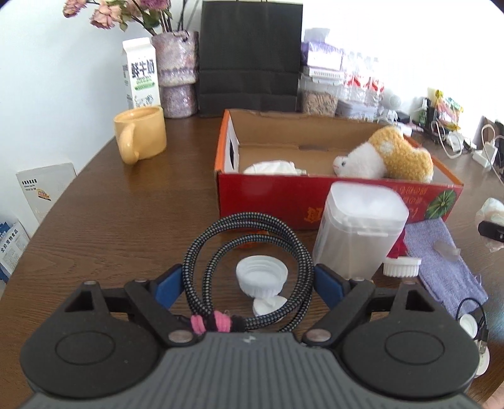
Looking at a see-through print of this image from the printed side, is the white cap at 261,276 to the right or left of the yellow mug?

right

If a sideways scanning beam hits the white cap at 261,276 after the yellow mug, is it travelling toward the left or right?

right

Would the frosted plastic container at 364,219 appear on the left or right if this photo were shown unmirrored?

right

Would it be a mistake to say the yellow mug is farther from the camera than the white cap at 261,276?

no

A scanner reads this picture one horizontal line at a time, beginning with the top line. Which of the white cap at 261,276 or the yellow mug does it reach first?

the yellow mug

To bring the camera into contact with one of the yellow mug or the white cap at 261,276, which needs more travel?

the yellow mug

